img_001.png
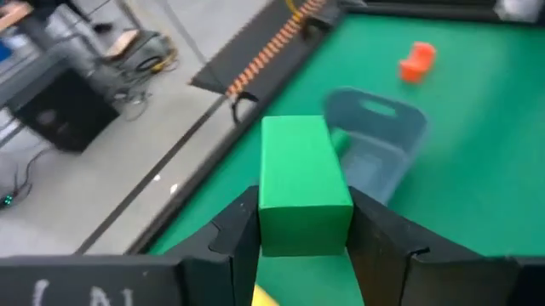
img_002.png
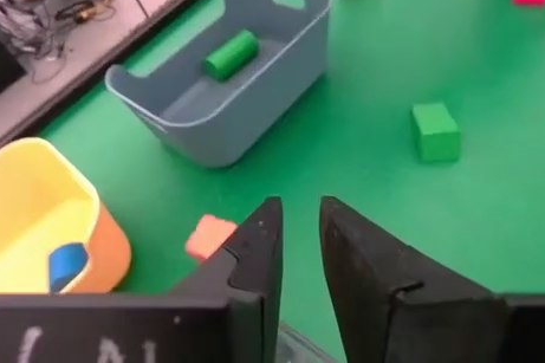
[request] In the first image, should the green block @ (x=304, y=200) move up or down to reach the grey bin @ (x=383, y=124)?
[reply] up
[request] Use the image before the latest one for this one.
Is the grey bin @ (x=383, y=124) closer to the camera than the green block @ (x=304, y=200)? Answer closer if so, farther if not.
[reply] farther
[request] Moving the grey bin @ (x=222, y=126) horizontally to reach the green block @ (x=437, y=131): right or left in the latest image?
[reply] right
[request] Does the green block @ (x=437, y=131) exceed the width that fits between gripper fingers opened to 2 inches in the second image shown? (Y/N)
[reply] N
